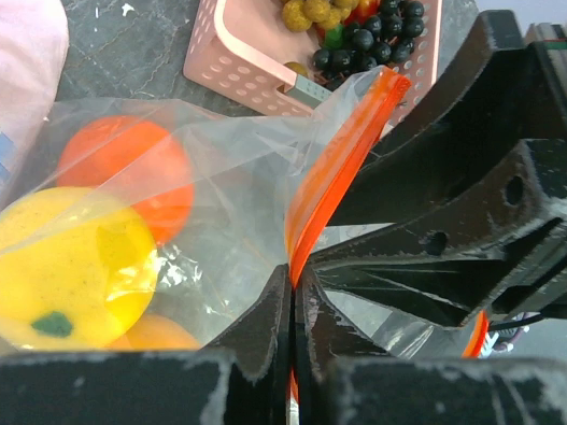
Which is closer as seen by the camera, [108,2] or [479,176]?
[479,176]

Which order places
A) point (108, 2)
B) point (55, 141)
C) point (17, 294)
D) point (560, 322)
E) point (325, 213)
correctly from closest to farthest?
point (325, 213) → point (17, 294) → point (55, 141) → point (108, 2) → point (560, 322)

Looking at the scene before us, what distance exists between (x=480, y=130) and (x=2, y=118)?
26.2cm

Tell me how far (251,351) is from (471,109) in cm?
11.3

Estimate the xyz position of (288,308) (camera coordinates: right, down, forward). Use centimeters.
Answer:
(0.1, 2.4, 10.4)

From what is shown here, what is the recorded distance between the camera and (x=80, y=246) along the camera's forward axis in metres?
0.196

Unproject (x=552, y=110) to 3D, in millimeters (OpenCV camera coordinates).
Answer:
(74, -28, 112)

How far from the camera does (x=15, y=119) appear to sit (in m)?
0.258

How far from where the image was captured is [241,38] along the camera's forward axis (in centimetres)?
36.5

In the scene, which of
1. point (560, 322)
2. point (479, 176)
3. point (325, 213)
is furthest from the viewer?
point (560, 322)

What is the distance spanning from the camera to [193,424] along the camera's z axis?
3.0 centimetres

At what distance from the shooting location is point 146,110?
31.3cm

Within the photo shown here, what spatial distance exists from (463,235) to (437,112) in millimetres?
48

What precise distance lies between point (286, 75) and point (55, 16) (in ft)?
0.506

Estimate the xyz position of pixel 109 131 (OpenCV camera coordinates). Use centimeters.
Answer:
(-10.5, -4.9, 25.8)

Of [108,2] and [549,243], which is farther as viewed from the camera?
[108,2]

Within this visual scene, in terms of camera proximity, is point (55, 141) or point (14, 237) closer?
point (14, 237)

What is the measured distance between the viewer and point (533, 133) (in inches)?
4.80

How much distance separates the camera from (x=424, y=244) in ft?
0.451

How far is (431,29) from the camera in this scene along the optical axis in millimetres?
393

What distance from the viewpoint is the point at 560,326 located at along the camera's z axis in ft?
2.045

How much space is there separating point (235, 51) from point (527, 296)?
21.2 centimetres

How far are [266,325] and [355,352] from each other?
23 mm
